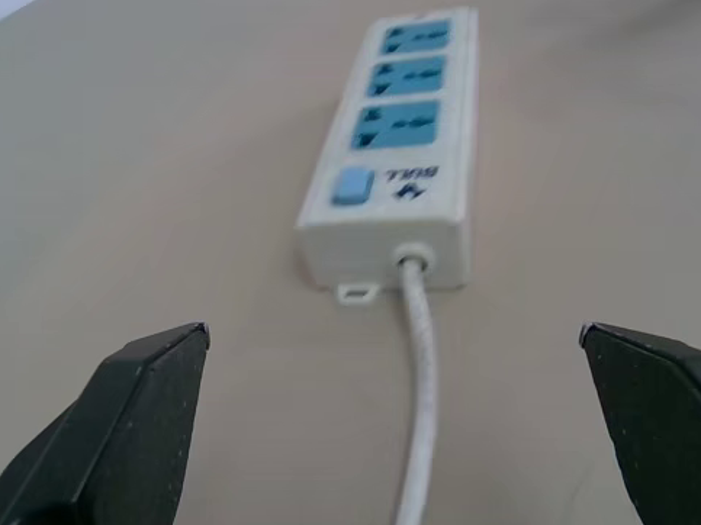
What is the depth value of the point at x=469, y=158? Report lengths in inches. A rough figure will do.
8

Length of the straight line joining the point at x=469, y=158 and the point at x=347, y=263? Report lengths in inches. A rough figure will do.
2

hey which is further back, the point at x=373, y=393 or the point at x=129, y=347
point at x=373, y=393

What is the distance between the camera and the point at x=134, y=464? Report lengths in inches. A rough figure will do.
3

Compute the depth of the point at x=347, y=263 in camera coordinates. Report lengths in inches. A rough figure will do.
8

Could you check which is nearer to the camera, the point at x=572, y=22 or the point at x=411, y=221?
point at x=411, y=221

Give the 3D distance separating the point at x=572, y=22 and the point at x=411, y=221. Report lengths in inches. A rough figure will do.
8

